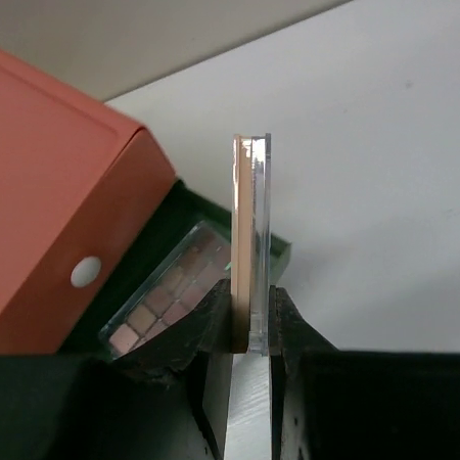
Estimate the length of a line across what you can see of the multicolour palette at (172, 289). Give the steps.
Physical span ≈ 13.0 cm
Edge pixels: (111, 351), (224, 238)
Span in pixels = √((224 − 111)² + (351 − 238)²) = 160 px
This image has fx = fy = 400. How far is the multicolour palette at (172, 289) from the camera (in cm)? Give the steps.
Depth = focal length × physical span ÷ span in pixels = 400 × 13.0 ÷ 160 = 32.5 cm
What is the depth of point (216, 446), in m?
0.09
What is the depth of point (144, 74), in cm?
51.2
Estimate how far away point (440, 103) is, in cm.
46.3
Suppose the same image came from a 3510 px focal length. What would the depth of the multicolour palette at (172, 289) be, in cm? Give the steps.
Depth = focal length × physical span ÷ span in pixels = 3510 × 13.0 ÷ 160 = 285.2 cm
